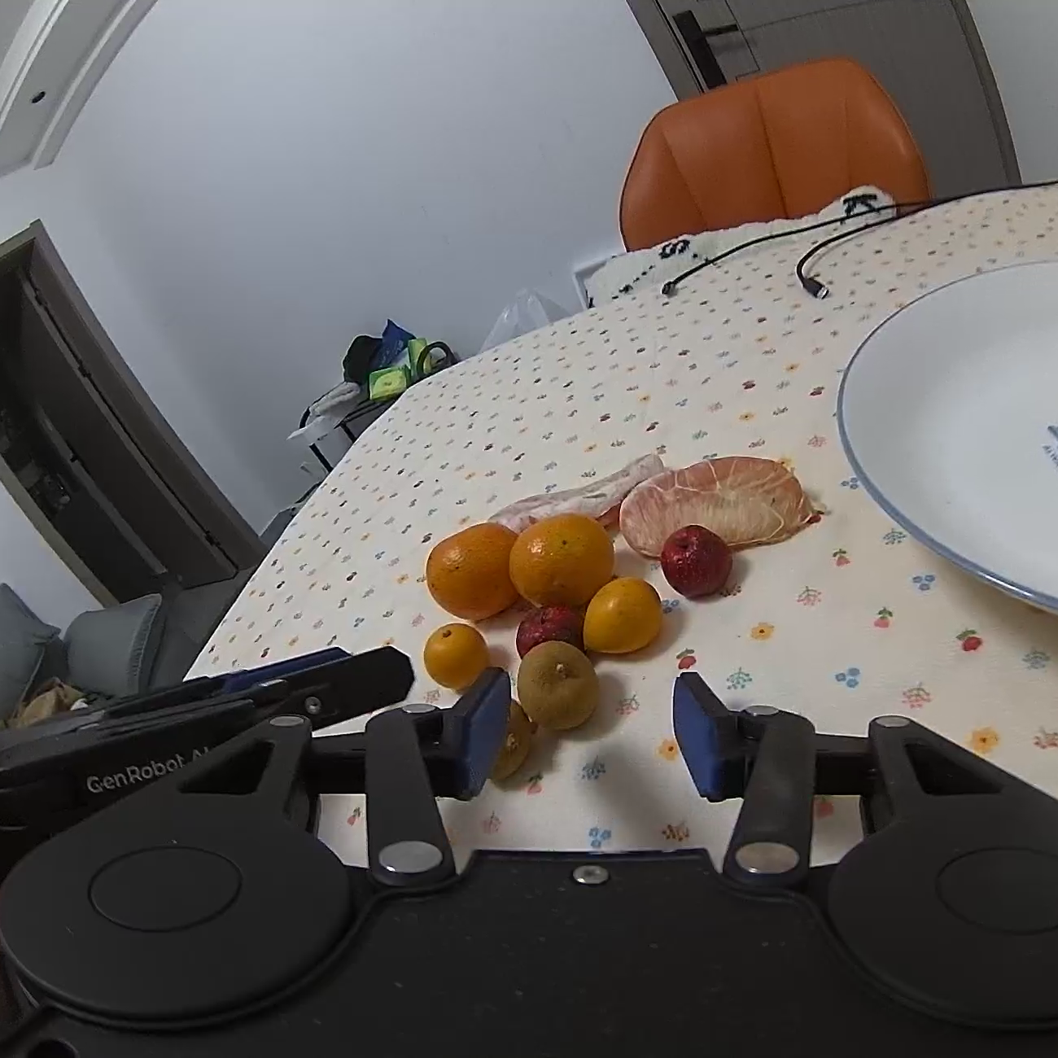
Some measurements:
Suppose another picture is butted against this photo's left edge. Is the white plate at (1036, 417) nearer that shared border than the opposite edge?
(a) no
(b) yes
a
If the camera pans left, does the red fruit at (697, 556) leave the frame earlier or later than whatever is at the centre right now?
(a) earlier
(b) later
a
